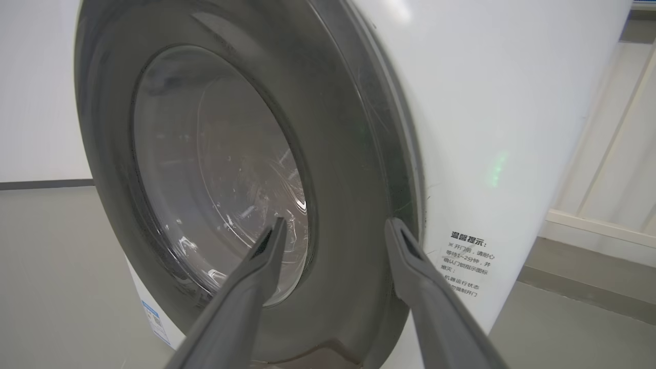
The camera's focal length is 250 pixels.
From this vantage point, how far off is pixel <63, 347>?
0.581 m
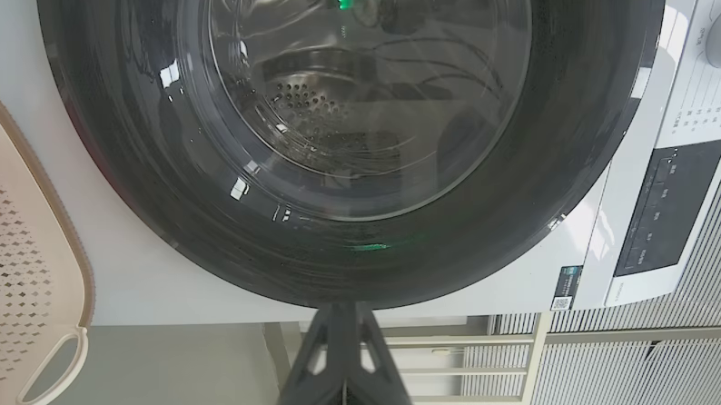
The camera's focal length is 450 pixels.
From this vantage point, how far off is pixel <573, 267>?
0.529 m
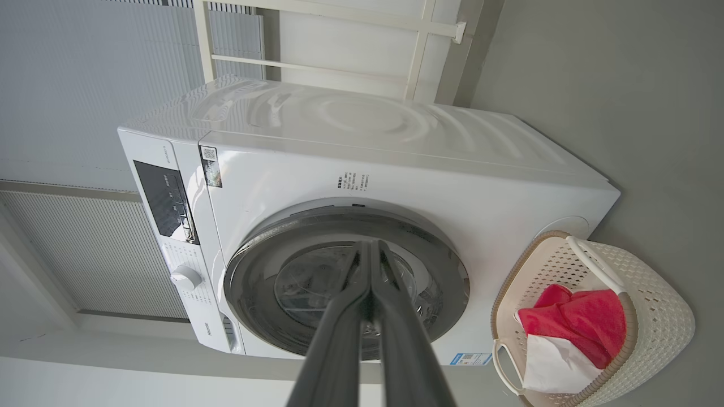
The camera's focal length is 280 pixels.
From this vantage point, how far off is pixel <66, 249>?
1.742 m
